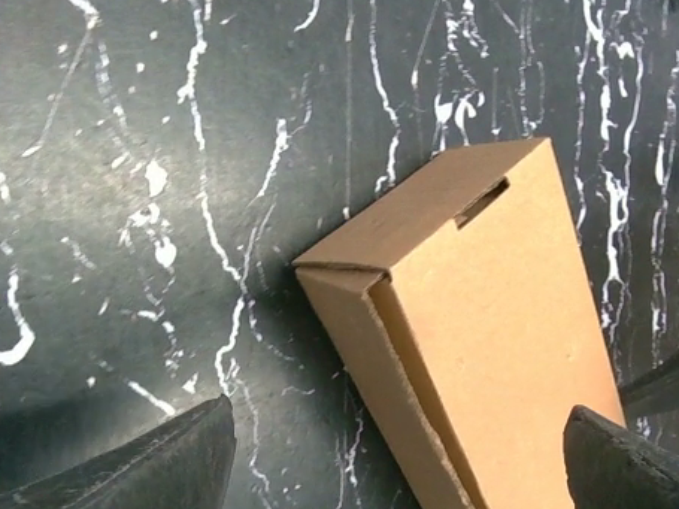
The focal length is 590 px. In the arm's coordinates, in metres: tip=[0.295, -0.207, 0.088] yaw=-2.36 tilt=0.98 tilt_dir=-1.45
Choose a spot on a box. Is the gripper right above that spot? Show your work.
Box: at (451, 297)
Going straight down, the gripper lands at: (255, 373)
Error right in the picture ≈ 0.040 m
Error up in the picture ≈ 0.028 m
Picture right, in the arm's axes = (cos(yaw), sin(yaw)) = (cos(-2.36), sin(-2.36)) = (-0.710, -0.704)
Picture up, in the arm's axes = (-sin(yaw), cos(yaw)) = (0.704, -0.710)
Move = error right × picture right + error up × picture up = 0.040 × (-0.710, -0.704) + 0.028 × (0.704, -0.710) = (-0.009, -0.048) m
Target = tip + move = (0.295, -0.207) + (-0.009, -0.048) = (0.286, -0.255) m
Distance to move = √((-0.009)² + (-0.048)²) = 0.049 m
Lined up (within 0.02 m)? 0.049 ≥ 0.02, so no
